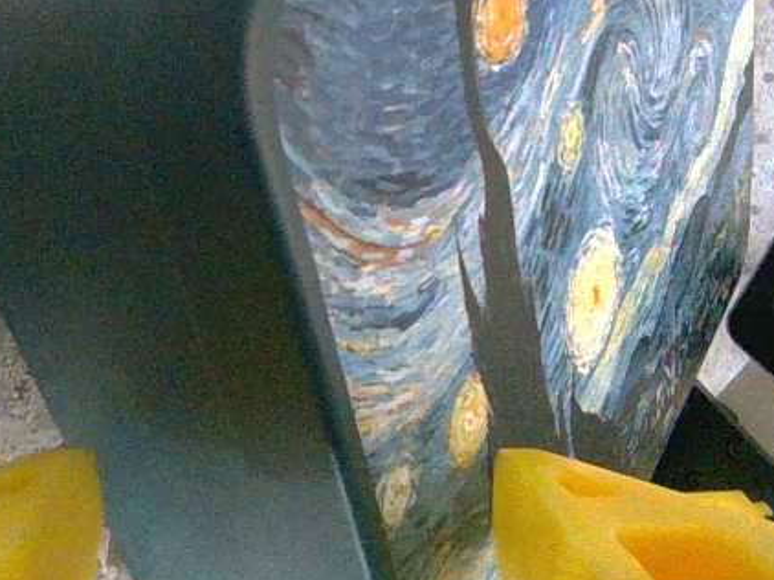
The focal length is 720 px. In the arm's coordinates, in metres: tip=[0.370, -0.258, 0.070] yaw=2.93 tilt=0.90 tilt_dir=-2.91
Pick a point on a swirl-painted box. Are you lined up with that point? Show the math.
Swirl-painted box: pixel (145, 200)
Going straight down, the gripper lands at: (292, 490)
Error right in the image ~ -0.025 m
Error up in the image ~ 0.039 m
Image right, in the arm's axes = (cos(yaw), sin(yaw)) = (cos(2.93), sin(2.93)) = (-0.978, 0.210)
Image up, in the arm's axes = (-sin(yaw), cos(yaw)) = (-0.210, -0.978)
Move = error right * image right + error up * image up = -0.025 * (-0.978, 0.210) + 0.039 * (-0.210, -0.978) = (0.016, -0.043) m
New position = tip + move = (0.370, -0.258) + (0.016, -0.043) = (0.386, -0.301) m
Length of the move = sqrt(0.016**2 + (-0.043)**2) = 0.046 m
Lined up (within 0.02 m)? 0.046 >= 0.02, so no
